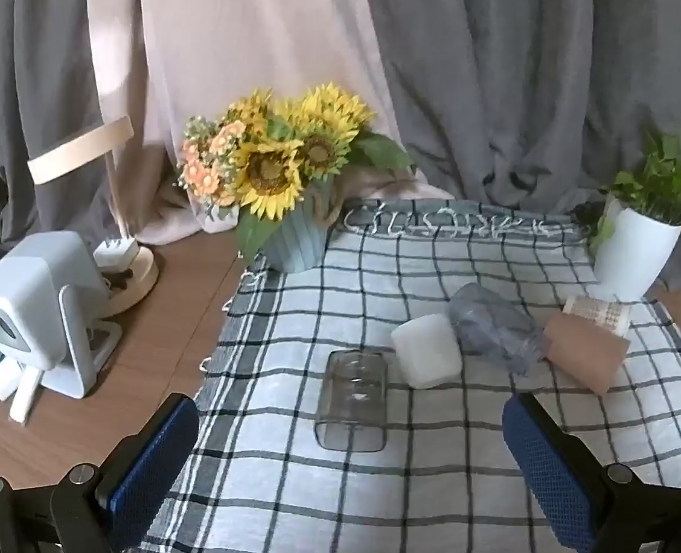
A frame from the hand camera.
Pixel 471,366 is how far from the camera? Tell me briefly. In this image, the depth of pixel 471,366 is roughly 40.6 centimetres.
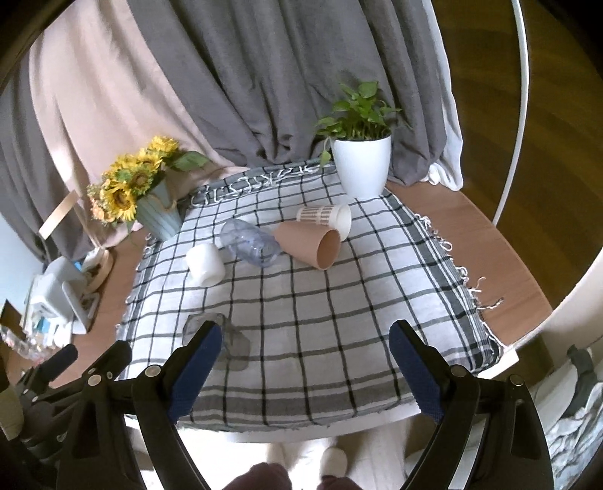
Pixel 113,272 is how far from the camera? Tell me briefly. In this image, the depth of pixel 113,272 is roughly 54.6 centimetres.
